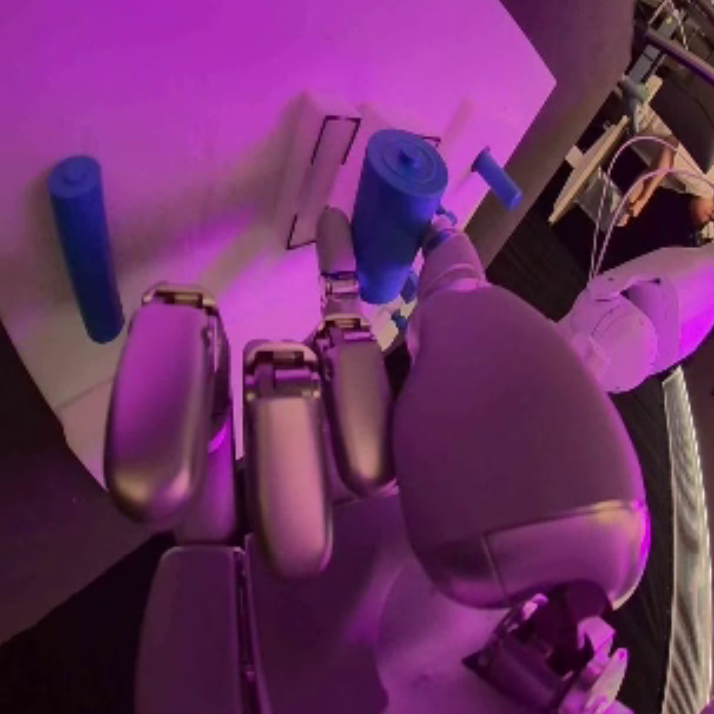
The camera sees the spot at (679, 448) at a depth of 1.656 m.
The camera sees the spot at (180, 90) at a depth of 0.070 m.
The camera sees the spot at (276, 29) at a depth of 0.074 m.
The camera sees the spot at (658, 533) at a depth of 1.283 m.
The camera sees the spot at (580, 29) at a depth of 0.176 m.
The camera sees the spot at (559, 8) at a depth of 0.138 m.
